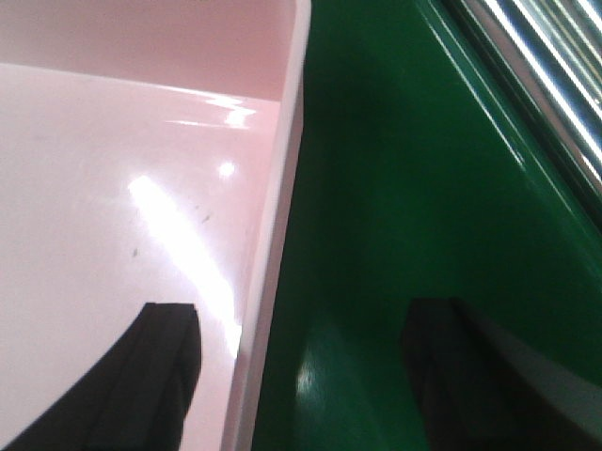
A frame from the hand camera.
please estimate depth for point (542,53) -> 244 millimetres
What's the depth of the green conveyor belt at (395,187) in this frame? -> 240 millimetres
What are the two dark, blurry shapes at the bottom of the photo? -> They look like the gripper's fingers.
Identify the one closer to the camera: point (202,321) or point (134,330). -> Point (134,330)
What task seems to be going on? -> Possibly moving items into or out of a container
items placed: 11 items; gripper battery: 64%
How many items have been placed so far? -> 11 items have been placed so far.
From this vantage point, how far off is the pink bin at (113,187)? -> 242 millimetres
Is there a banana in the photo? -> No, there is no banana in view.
